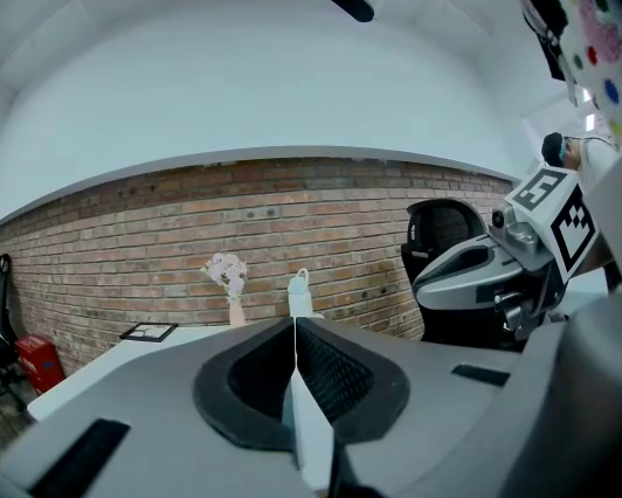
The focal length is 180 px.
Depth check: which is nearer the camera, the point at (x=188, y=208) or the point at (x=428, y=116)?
point at (x=188, y=208)
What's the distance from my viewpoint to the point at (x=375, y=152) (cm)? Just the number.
69.9
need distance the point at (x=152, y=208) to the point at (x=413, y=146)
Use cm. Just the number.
124.9
